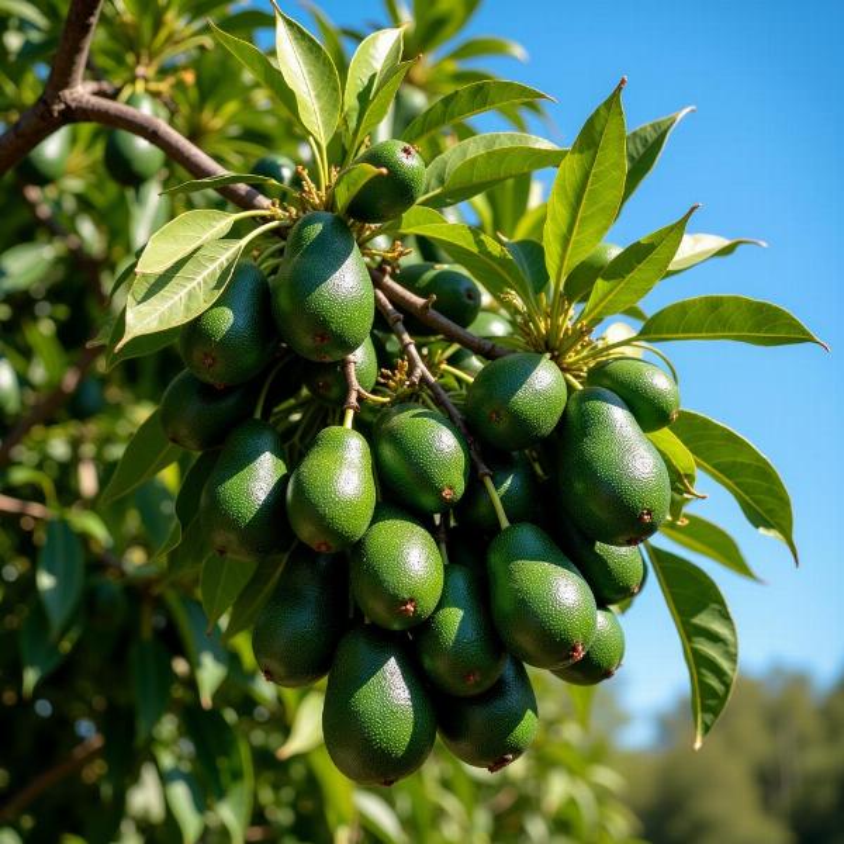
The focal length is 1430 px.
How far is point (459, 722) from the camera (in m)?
0.865
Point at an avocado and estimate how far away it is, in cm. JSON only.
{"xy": [609, 470], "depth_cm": 86.2}
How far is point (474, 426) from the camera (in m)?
0.916
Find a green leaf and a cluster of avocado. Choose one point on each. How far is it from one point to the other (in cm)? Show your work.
Green leaf: pixel (587, 189), depth ≈ 93.8 cm
Cluster of avocado: pixel (419, 501), depth ≈ 87.4 cm
Gap across the image ≈ 22.8 cm
Depth gap = 93.8 − 87.4 = 6.4 cm
Distance = √(gap across the image² + depth gap²) = √(22.8² + 6.4²) = 23.7 cm
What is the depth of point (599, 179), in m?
0.934
